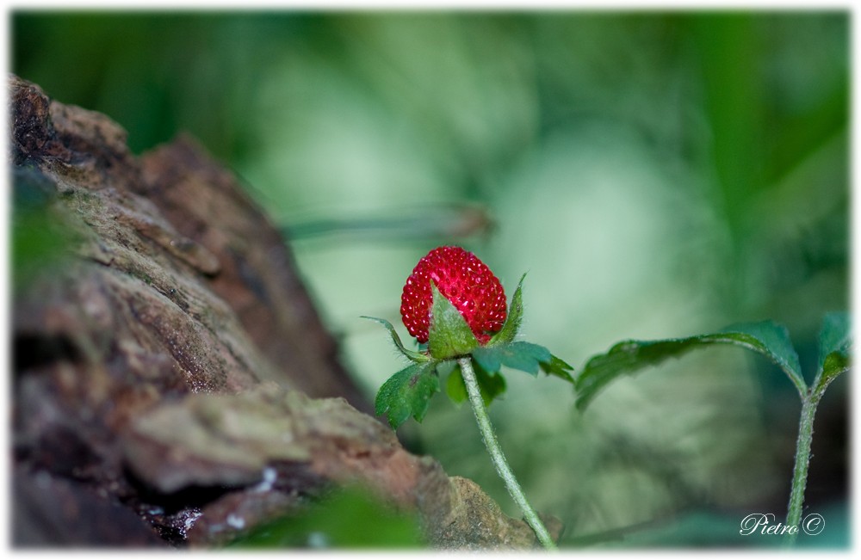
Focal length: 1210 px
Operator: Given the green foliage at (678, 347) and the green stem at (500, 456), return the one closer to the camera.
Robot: The green stem, I think.
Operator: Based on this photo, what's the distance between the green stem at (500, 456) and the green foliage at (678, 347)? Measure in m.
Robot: They're about 0.033 meters apart.
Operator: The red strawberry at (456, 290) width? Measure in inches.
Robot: Somewhere near 0.4 inches.
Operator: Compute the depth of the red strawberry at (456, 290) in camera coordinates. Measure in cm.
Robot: 13.0 centimeters.
